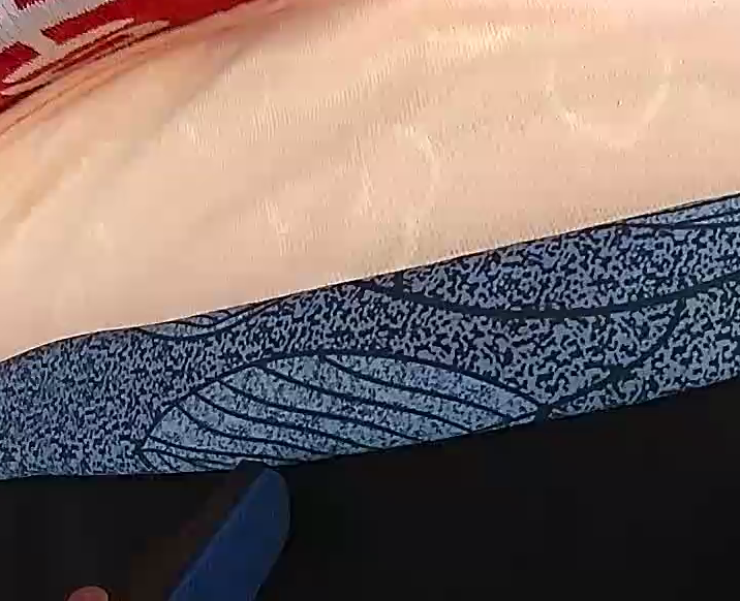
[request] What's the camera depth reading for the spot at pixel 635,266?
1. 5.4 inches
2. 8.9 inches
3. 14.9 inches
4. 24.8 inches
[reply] 1
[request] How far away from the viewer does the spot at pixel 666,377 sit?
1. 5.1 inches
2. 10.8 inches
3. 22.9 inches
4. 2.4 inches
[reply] 1
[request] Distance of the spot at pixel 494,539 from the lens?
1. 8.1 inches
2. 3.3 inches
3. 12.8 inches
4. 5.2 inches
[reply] 4
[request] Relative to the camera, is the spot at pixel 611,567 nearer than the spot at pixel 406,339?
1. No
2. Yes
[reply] 2
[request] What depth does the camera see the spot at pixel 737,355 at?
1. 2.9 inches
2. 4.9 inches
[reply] 2
